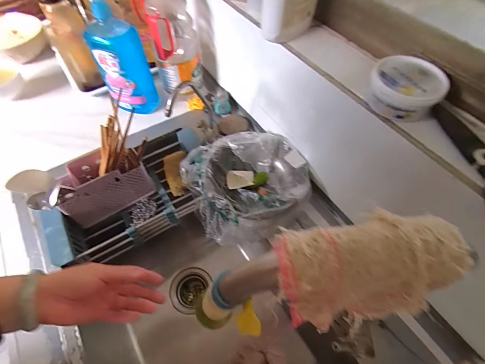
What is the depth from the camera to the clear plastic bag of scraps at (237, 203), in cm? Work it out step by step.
Opposite edges: (182, 181), (310, 181)
Physical span parallel to the image plane ≈ 28.3 cm
Span in the image = 310 - 182 = 128 px
Focal length ≈ 260 px
Distance = focal length × physical span / span in the image = 260 × 28.3 / 128 = 57.5 cm
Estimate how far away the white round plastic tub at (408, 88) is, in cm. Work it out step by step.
Opposite edges: (369, 88), (450, 88)
Physical span parallel to the image plane ≈ 10.6 cm
Span in the image = 450 - 369 = 81 px
Distance = focal length × physical span / span in the image = 260 × 10.6 / 81 = 34.0 cm
